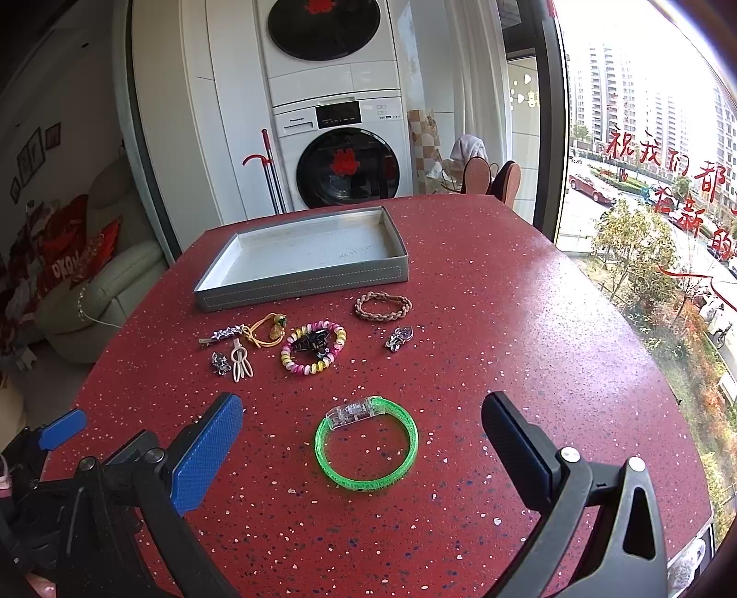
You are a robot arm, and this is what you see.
how far is the shallow grey cardboard tray at pixel <304, 282> from the spot at <430, 158> in real life
Use inches. Answer: Roughly 49 inches
how far is the spot at <322, 108> from the spot at <476, 163> in real life
Use inches. Answer: Roughly 29 inches
Find the depth of the shallow grey cardboard tray at pixel <304, 282>. Use inches. Answer: Roughly 14 inches
What's nearer the camera in this picture, the spot at <476, 163> or the spot at <290, 512>? Answer: The spot at <290, 512>
Which one is more in the foreground, the spot at <430, 158> or the spot at <406, 491>? Answer: The spot at <406, 491>
